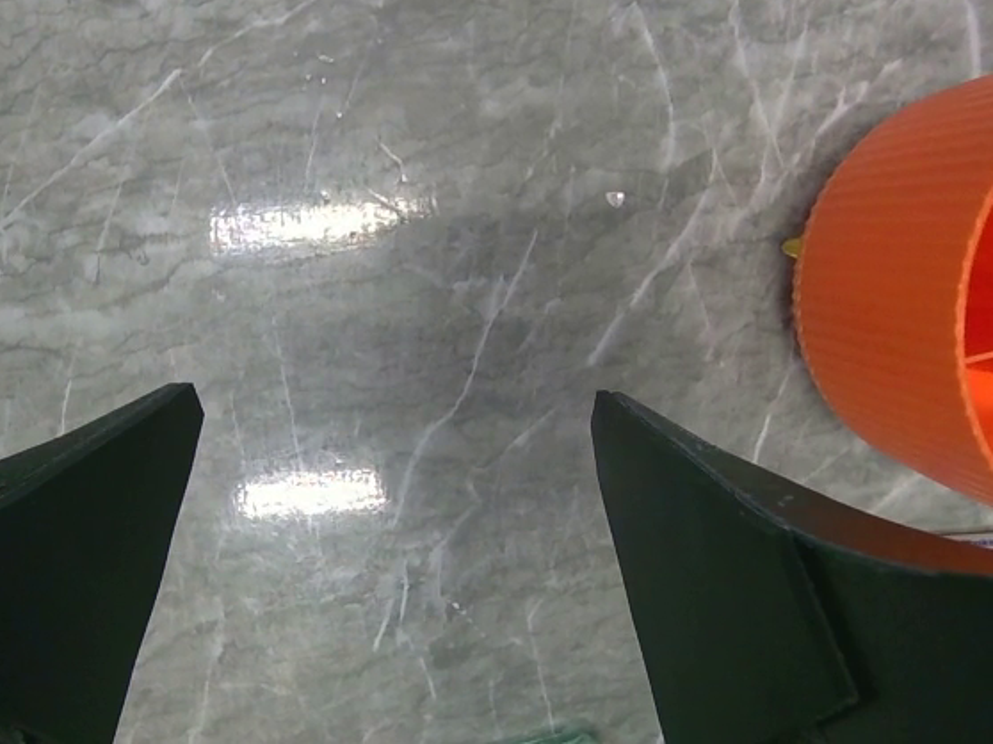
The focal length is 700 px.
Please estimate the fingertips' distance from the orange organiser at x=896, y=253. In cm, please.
Estimated at 15.9 centimeters.
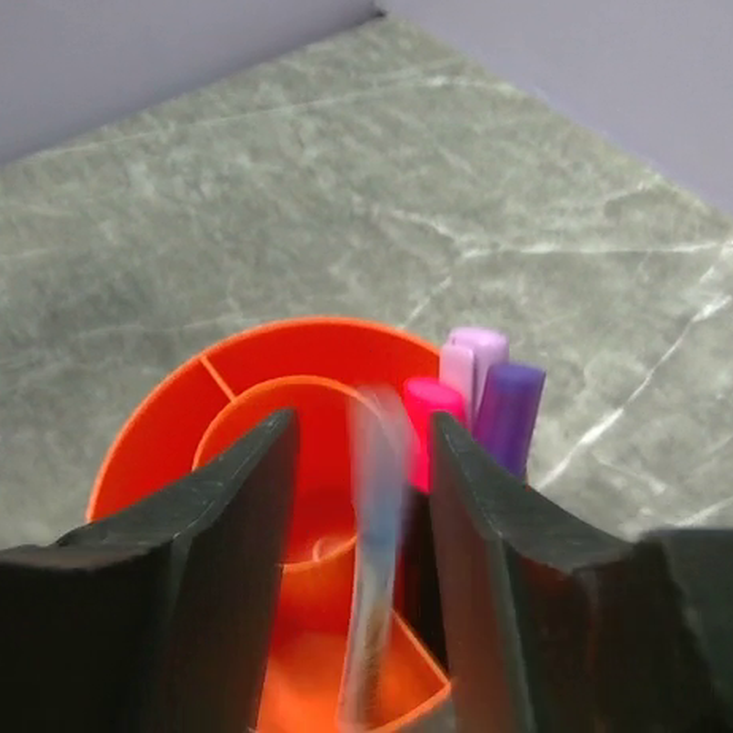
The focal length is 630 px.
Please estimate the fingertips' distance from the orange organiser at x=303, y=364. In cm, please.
Estimated at 11.5 centimeters.
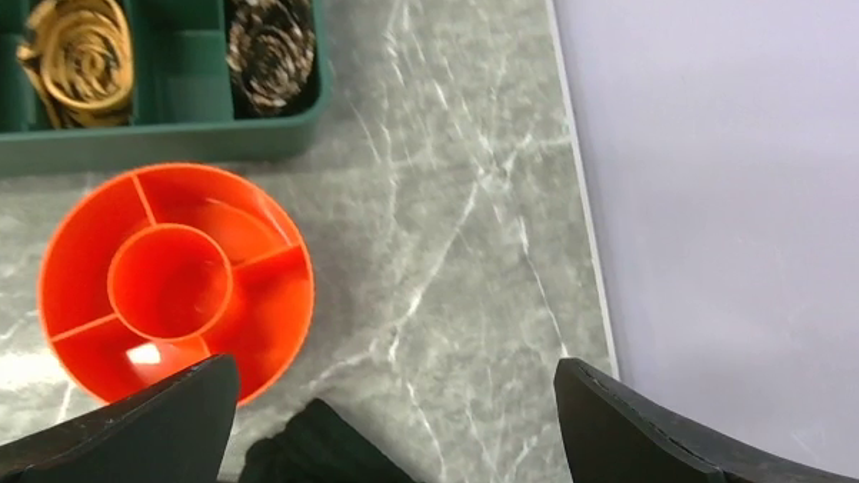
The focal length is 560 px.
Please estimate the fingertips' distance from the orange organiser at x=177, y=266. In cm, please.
Estimated at 27.3 centimeters.
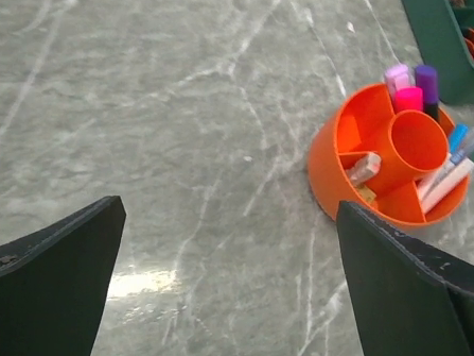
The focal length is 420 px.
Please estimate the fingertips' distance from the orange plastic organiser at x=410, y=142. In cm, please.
Estimated at 32.2 centimeters.
